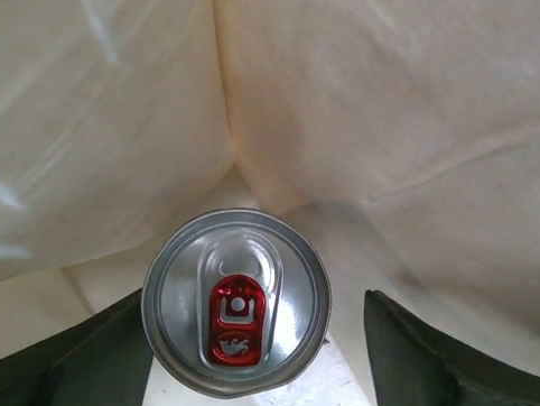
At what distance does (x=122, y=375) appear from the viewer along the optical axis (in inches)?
4.44

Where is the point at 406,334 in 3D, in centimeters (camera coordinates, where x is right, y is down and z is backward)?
(3.2, 3.1, -10.0)

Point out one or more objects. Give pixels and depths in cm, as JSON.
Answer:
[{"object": "beverage can", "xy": [236, 305], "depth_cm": 11.7}]

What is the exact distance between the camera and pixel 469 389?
2.64 inches

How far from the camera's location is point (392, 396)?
10.9 cm

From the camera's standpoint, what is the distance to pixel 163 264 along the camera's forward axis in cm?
11.6

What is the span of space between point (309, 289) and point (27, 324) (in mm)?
193

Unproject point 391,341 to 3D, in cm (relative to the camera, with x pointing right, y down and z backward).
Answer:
(3.2, 3.6, -11.1)

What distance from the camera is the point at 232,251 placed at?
4.63 inches

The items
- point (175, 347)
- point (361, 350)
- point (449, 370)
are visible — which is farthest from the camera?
point (361, 350)

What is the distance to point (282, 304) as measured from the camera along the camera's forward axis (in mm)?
120

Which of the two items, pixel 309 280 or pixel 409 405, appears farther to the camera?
pixel 309 280

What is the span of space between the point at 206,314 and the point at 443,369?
6.3cm

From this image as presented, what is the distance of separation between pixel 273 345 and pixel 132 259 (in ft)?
0.452

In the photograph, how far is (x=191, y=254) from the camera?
0.117 m

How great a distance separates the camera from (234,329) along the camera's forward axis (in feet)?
0.383

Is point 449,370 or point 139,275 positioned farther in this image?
point 139,275

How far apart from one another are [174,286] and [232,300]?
1.6 cm
